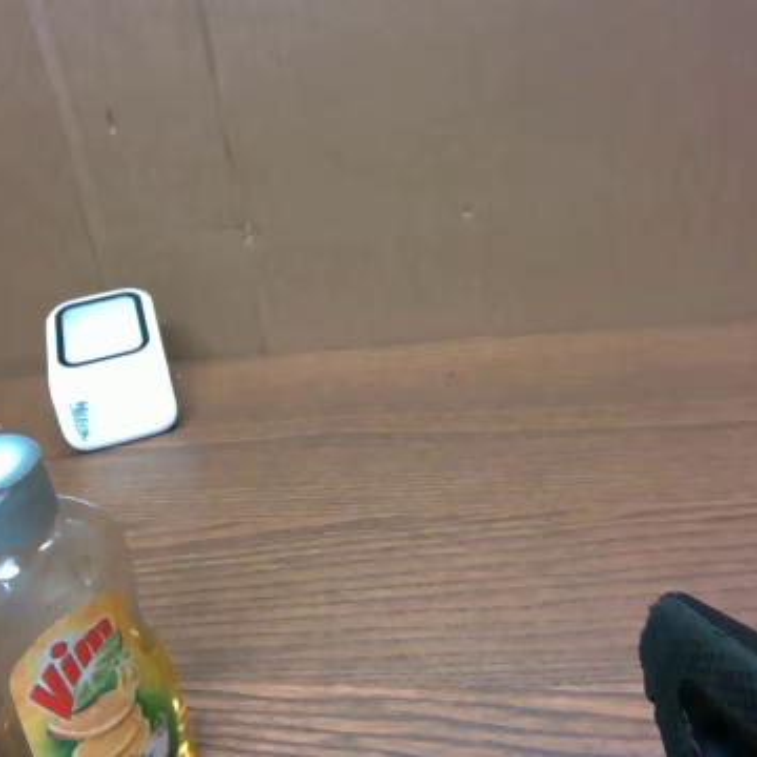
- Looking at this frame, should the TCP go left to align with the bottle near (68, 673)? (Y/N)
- Y
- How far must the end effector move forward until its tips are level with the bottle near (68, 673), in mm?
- 83 mm
